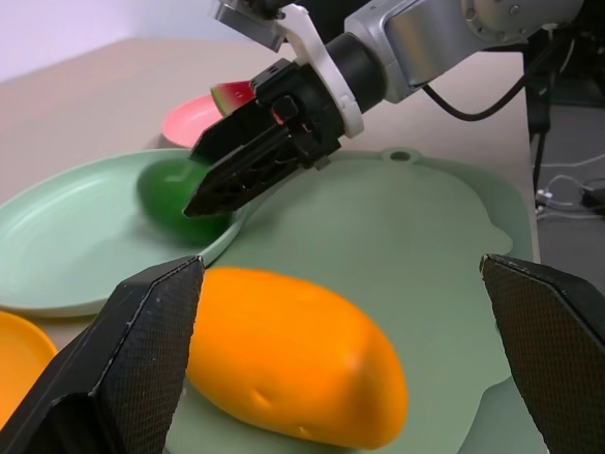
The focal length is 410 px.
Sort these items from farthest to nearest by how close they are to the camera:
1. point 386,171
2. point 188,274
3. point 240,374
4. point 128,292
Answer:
point 386,171 → point 240,374 → point 188,274 → point 128,292

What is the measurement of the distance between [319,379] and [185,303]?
0.060m

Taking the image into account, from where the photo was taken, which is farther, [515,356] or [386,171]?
[386,171]

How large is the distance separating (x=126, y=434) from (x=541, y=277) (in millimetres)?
78

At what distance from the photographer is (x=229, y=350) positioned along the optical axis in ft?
0.486

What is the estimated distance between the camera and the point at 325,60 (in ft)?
0.711

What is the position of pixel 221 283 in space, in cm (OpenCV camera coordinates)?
(-3.3, 2.4, 16.9)

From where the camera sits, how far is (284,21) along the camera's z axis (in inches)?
8.13

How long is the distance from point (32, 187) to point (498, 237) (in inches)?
14.29

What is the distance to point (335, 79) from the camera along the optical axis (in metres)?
0.220

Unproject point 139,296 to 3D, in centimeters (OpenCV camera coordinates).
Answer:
(-2.9, 1.2, 7.2)

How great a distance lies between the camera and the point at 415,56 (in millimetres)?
240

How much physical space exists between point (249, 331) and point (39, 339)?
0.389 feet

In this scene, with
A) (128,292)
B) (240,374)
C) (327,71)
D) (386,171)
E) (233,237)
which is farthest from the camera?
(386,171)

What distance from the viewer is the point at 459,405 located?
174 mm

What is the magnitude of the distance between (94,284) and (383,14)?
0.241m

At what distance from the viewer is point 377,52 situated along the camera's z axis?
0.779 feet

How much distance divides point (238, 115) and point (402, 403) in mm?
219

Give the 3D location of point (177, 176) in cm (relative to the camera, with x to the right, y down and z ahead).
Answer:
(-7.8, -3.2, 25.6)

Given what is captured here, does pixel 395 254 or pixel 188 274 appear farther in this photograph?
pixel 395 254

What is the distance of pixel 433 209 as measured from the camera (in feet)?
0.966

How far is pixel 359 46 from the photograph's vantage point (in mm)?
240

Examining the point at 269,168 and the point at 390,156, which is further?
the point at 390,156
